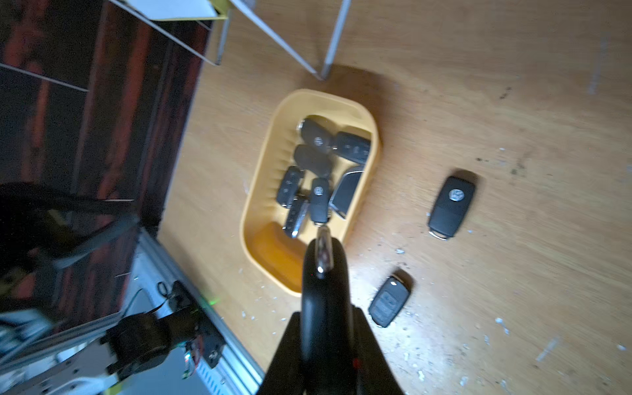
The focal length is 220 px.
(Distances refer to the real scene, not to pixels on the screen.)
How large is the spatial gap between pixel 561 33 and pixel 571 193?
15.0 centimetres

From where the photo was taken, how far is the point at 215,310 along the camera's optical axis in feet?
1.553

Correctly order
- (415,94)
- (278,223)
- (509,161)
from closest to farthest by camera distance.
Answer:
(509,161)
(415,94)
(278,223)

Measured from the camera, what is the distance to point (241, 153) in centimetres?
44.1

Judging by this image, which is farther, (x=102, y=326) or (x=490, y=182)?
(x=102, y=326)

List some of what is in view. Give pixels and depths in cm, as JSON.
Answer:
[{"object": "black car key", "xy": [389, 302], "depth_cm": 27.8}]

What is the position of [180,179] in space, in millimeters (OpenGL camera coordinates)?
(-346, 38, -549)

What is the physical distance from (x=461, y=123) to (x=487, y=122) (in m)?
0.024

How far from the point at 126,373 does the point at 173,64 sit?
596 millimetres

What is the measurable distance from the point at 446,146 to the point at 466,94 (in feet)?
0.192

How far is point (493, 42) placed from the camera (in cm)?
24.6

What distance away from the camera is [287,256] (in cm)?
36.1

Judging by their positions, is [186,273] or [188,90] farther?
[188,90]

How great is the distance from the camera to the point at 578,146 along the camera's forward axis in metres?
0.212

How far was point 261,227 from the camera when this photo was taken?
1.204 feet

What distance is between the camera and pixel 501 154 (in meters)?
0.240

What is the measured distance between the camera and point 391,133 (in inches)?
11.73

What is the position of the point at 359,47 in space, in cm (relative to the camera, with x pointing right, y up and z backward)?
(5.8, 20.2, -32.2)
